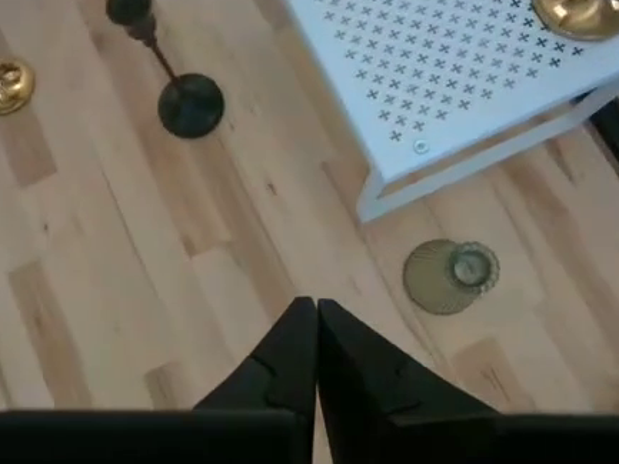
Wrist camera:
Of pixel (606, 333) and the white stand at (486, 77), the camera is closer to the white stand at (486, 77).
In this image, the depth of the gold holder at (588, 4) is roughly 29.8 centimeters.
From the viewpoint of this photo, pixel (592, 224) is 45.0 centimeters away.
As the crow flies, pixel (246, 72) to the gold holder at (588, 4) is 29.8 centimeters.
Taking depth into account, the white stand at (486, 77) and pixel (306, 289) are 23.4 centimeters apart.
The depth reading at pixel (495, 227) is 45.0 centimeters.
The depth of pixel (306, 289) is 44.0 centimeters.
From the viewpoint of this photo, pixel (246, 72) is 47.9 centimeters away.
